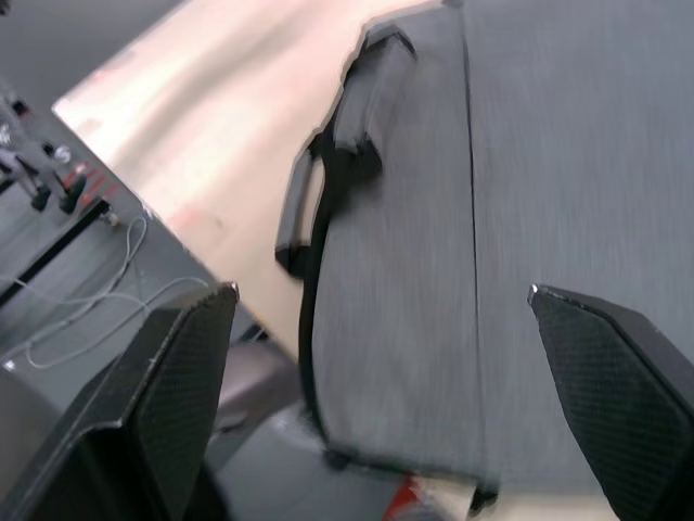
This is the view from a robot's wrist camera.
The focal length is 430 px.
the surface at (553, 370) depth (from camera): 10 centimeters
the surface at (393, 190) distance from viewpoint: 24 centimeters
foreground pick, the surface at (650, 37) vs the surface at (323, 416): the surface at (323, 416)
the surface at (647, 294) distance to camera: 17 centimeters
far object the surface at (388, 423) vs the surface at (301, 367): the surface at (301, 367)
